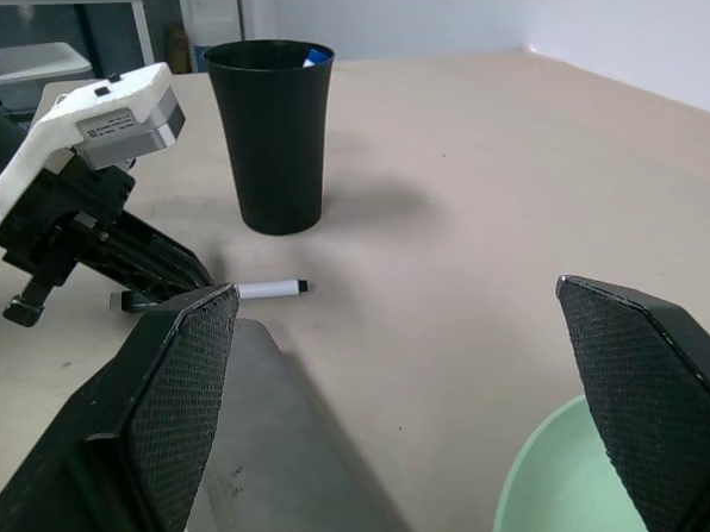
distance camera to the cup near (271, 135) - 286 millimetres
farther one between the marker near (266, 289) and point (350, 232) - point (350, 232)
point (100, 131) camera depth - 188 millimetres
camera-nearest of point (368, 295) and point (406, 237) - point (368, 295)
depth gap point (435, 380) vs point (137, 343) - 161 millimetres
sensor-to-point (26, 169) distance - 189 millimetres
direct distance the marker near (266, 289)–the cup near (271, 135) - 94 millimetres
